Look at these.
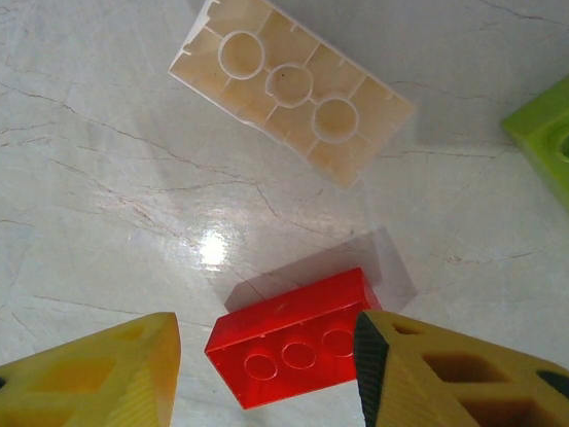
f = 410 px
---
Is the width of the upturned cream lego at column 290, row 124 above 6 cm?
No.

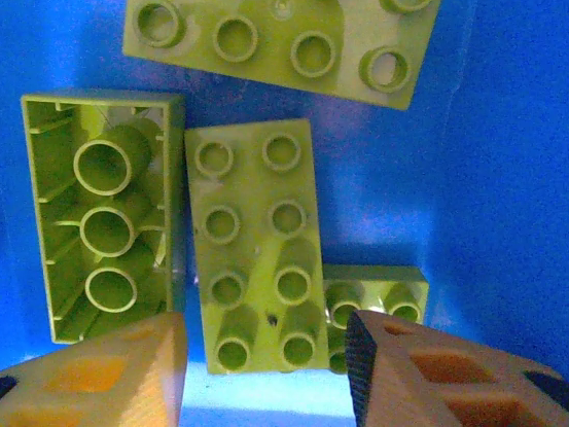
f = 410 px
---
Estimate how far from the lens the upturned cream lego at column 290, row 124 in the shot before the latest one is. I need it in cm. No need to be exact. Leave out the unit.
12

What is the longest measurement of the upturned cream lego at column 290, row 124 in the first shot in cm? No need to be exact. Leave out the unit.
6

